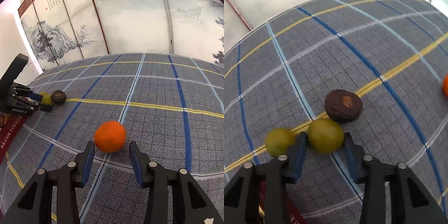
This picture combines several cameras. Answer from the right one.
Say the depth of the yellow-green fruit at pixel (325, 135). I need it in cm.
10.1cm
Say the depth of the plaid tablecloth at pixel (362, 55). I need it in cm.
15.6cm
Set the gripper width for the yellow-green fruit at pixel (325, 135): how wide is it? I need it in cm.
3.4cm
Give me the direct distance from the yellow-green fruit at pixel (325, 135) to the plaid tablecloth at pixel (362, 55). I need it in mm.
126mm
